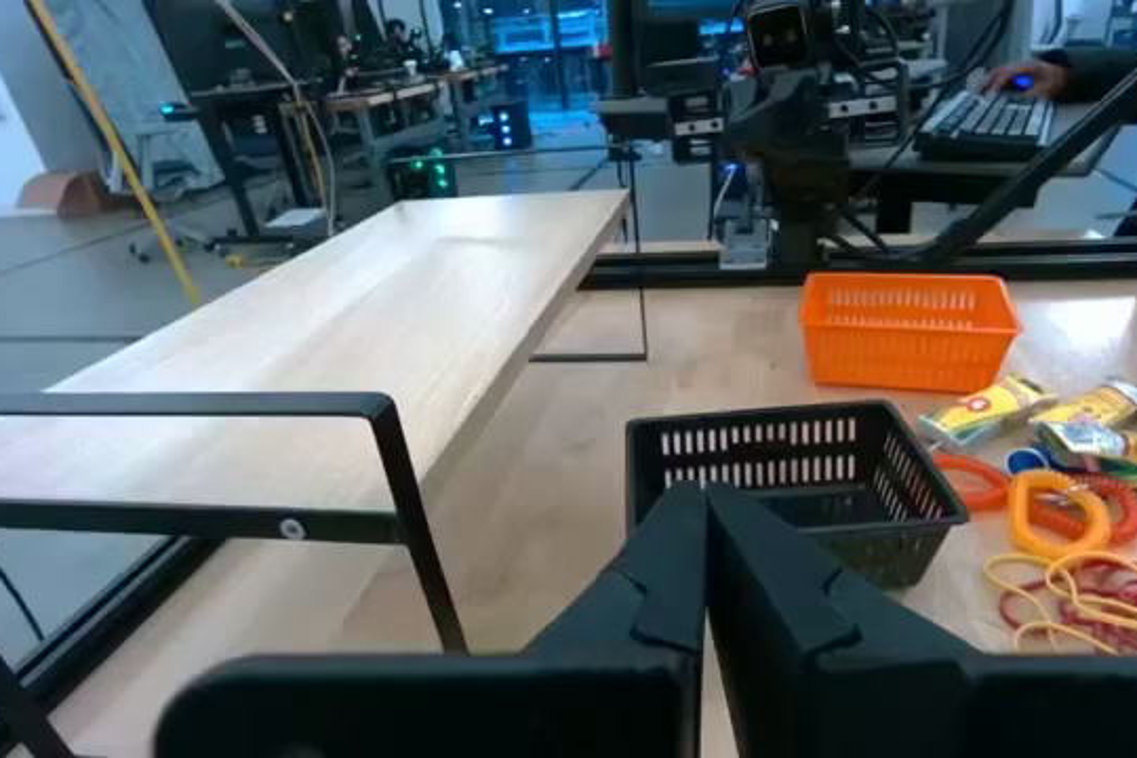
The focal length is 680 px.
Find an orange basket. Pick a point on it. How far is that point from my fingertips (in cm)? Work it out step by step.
Where the fingertips would meet: pixel (698, 504), depth ≈ 11.0 cm
Orange basket: pixel (904, 329), depth ≈ 48.7 cm
Forward = object depth - fingertip depth = 48.7 - 11.0 = 37.7 cm
Right of the fingertips ≈ 18.3 cm
Down from the fingertips ≈ -5.9 cm
Distance = sqrt(forward^2 + right^2 + down^2) = sqrt(37.7^2 + 18.3^2 + (-5.9)^2) = 42.3 cm
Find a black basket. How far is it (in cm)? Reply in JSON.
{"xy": [828, 462], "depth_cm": 40.9}
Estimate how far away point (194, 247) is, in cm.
369.6
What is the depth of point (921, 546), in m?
0.316
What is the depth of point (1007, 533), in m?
0.367
